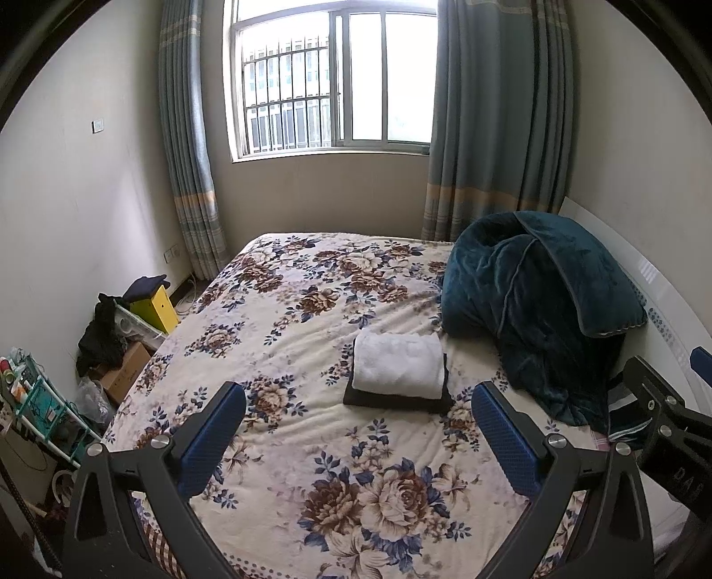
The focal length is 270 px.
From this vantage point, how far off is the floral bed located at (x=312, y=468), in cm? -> 56 cm
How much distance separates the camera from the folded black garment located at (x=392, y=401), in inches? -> 28 in
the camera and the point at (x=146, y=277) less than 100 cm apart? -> No
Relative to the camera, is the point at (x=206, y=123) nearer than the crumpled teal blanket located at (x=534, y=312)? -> No
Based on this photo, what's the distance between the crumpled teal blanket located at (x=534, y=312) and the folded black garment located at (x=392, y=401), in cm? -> 54 cm
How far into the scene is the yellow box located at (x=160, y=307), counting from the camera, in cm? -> 130 cm
